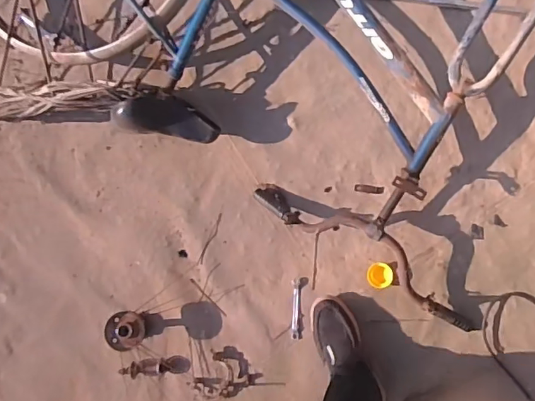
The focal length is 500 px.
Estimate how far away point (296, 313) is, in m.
1.127
